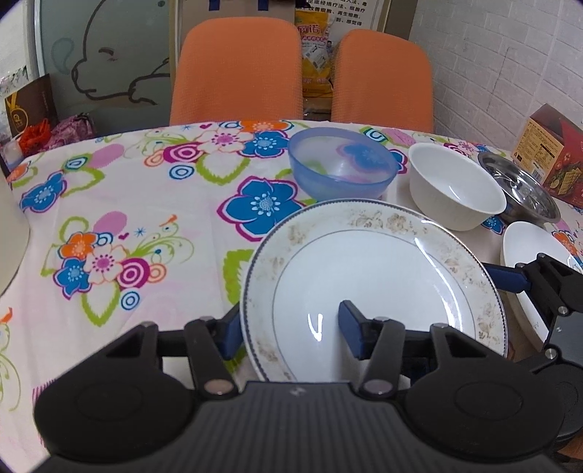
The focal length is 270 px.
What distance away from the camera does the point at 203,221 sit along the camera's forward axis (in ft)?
0.708

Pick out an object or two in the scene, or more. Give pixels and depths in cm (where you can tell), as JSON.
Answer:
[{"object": "white bowl", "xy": [456, 185], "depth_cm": 28.0}, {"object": "steel bowl", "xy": [524, 193], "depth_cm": 28.8}, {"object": "smaller white plate", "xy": [528, 243], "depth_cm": 22.6}, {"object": "translucent blue bowl", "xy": [342, 167], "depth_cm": 28.4}, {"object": "flowered tablecloth", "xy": [109, 203], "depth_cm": 21.7}, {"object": "red box", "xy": [550, 146]}]

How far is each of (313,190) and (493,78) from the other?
89.8 centimetres

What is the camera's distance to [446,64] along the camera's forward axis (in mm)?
811

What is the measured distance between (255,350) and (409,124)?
907 millimetres

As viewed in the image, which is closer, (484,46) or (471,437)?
(471,437)

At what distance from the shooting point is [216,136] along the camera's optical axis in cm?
31.3

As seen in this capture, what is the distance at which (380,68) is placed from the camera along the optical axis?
0.705 metres

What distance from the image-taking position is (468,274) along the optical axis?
0.587ft

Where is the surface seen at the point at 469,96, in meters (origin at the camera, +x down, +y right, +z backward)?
(-0.531, 0.616, -0.745)

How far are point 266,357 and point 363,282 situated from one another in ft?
0.278

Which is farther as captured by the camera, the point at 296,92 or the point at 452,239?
the point at 296,92

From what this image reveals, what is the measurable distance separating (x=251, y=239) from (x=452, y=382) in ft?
0.581

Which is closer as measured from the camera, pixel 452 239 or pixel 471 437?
pixel 471 437

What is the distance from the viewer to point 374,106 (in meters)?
0.765

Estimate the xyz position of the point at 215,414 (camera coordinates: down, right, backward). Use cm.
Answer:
(3.8, -1.9, -4.8)

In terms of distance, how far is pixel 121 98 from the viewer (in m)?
1.000

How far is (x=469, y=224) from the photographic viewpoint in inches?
8.70
